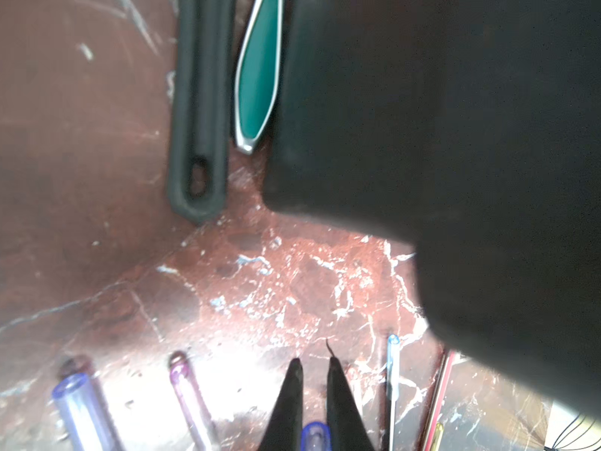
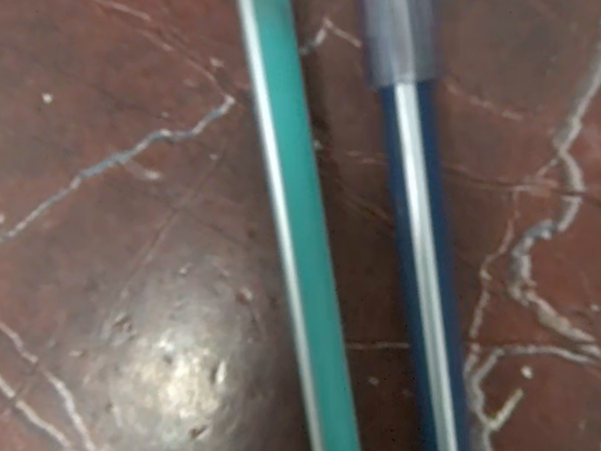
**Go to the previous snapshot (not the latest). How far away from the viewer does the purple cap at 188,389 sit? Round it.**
12 cm.

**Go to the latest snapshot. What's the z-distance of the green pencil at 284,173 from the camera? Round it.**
8 cm.

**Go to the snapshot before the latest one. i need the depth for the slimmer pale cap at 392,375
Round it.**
19 cm.

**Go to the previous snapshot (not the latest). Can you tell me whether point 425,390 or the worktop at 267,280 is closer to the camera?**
The worktop at 267,280.

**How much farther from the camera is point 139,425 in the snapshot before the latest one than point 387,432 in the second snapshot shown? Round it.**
2 cm.

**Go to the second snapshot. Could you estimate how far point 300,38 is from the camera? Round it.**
8 cm.

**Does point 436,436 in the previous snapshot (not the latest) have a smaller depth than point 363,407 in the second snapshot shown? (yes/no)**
No.

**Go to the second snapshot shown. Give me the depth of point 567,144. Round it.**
8 cm.

